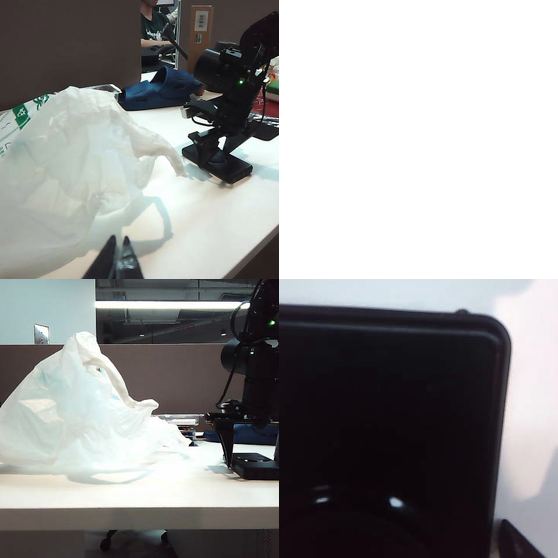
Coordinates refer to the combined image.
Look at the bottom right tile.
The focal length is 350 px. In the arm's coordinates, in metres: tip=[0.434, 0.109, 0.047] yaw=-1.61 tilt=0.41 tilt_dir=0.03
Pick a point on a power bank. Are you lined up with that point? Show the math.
Power bank: pixel (355, 439)
Going straight down, the gripper lands at: (361, 526)
Error right in the picture ≈ 0.000 m
Error up in the picture ≈ 0.027 m
Picture right, in the arm's axes = (cos(yaw), sin(yaw)) = (cos(-1.61), sin(-1.61)) = (-0.039, -0.999)
Picture up, in the arm's axes = (-sin(yaw), cos(yaw)) = (0.999, -0.039)
Move = error right × picture right + error up × picture up = 0.000 × (-0.039, -0.999) + 0.027 × (0.999, -0.039) = (0.027, -0.001) m
Goal = tip + move = (0.434, 0.109) + (0.027, -0.001) = (0.461, 0.108) m
Length of the move = √(0.027² + (-0.001)²) = 0.027 m
Lined up (within 0.02 m)? 0.027 ≥ 0.02, so no
